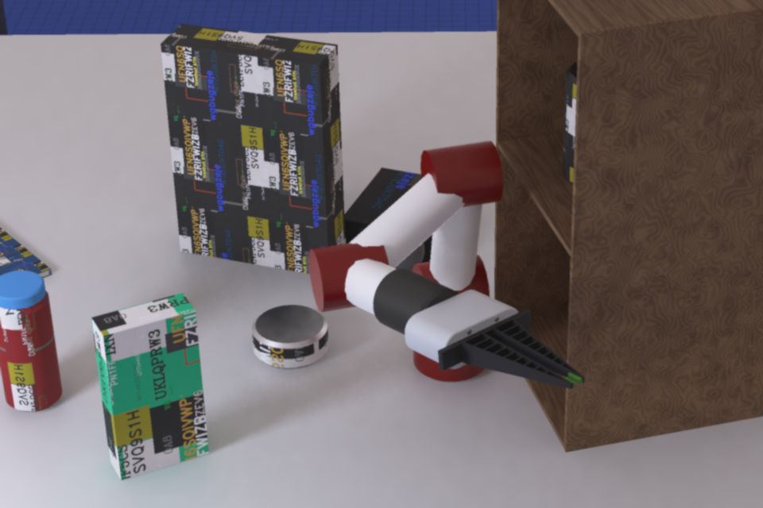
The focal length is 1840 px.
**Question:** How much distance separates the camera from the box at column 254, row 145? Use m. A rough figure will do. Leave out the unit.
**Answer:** 2.1

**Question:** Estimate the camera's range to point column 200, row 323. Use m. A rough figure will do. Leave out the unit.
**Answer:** 2.1

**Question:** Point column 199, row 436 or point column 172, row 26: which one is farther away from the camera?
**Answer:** point column 172, row 26

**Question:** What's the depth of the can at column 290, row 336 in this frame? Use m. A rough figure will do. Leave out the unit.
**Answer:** 2.0

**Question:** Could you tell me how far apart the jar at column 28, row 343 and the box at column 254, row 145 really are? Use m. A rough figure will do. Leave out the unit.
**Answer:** 0.4

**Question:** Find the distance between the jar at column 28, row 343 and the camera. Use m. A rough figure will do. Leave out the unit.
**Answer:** 1.9

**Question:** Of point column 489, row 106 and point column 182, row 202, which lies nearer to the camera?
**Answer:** point column 182, row 202

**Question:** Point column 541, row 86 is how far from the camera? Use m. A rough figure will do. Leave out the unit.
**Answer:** 2.0

